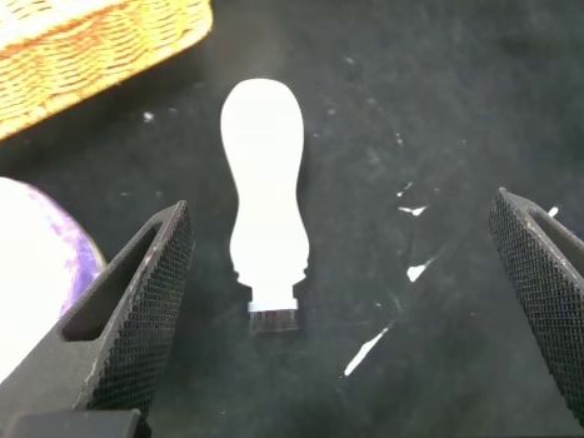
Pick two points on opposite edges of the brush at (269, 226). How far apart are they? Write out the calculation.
Physical size ≈ 14.9 cm
Edge pixels: (258, 78), (277, 330)
Size in the image = sqrt((277 - 258)^2 + (330 - 78)^2) = 253 px
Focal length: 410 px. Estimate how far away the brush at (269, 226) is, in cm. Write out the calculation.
Depth = focal length * physical size / size in the image = 410 * 14.9 / 253 = 24.1 cm
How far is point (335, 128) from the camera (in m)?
0.281
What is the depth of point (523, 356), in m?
0.275
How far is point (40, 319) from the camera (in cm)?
10.7
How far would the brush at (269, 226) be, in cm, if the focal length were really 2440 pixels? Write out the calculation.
Depth = focal length * physical size / size in the image = 2440 * 14.9 / 253 = 143.7 cm
